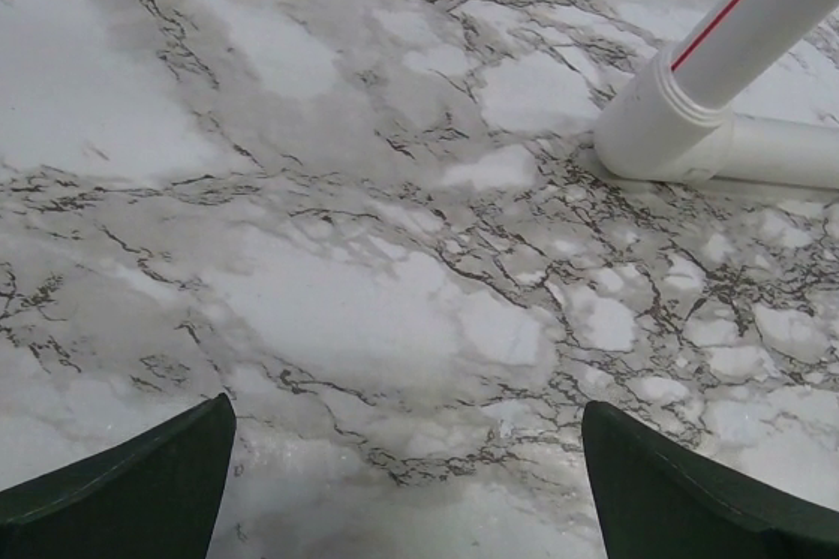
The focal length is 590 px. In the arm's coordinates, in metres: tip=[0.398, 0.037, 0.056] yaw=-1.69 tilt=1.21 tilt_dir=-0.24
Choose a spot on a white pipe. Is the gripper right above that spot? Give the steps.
White pipe: pixel (656, 132)
Where the gripper would land: (375, 439)
Offset right in the image ≈ 0.088 m
Offset up in the image ≈ 0.105 m
Image right, in the arm's axes = (cos(yaw), sin(yaw)) = (cos(-1.69), sin(-1.69)) = (-0.119, -0.993)
Image up, in the arm's axes = (-sin(yaw), cos(yaw)) = (0.993, -0.119)
Move = offset right * image right + offset up * image up = 0.088 * (-0.119, -0.993) + 0.105 * (0.993, -0.119) = (0.094, -0.100) m
Goal = tip + move = (0.398, 0.037) + (0.094, -0.100) = (0.492, -0.063) m
Length of the move = sqrt(0.094^2 + (-0.100)^2) = 0.137 m
Lined up (within 0.02 m)? 0.137 >= 0.02, so no
